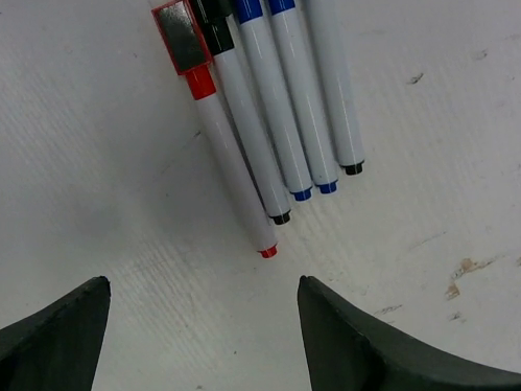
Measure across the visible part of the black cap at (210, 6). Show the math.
Actual span ≈ 1.2 cm
Edge pixels: (194, 12), (228, 1)
Span in the image = √((228 − 194)² + (12 − 1)²) = 36 px
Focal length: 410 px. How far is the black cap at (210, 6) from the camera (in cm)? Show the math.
Depth = focal length × actual span ÷ span in the image = 410 × 1.2 ÷ 36 = 13.7 cm
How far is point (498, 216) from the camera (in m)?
0.185
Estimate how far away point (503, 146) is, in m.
0.175
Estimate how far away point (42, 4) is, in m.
0.145
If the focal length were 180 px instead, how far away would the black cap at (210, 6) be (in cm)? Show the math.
Depth = focal length × actual span ÷ span in the image = 180 × 1.2 ÷ 36 = 6.0 cm
